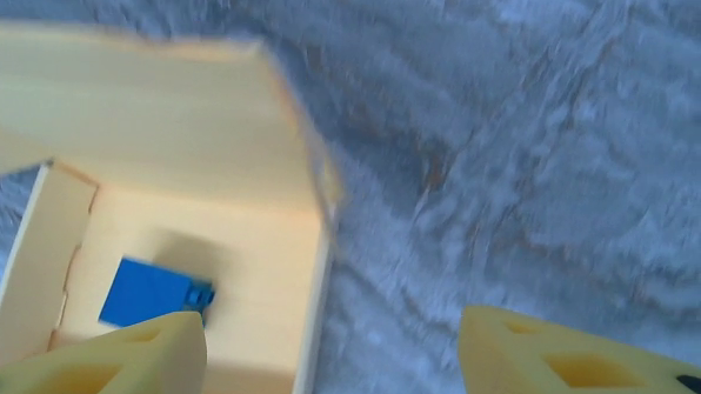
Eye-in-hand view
Prompt: Figure out the distance from the fingertips to the blue cube located at (148,291).
A) 156 mm
B) 106 mm
Response: A)

Prompt: hmm, the box located at (187,166)... left of my hand or right?
A) left
B) right
Response: A)

Prompt: Question for the scene: gripper goes 200 mm ahead in its facing direction — is the box located at (187,166) still beyond it?
A) Yes
B) No
Response: B)

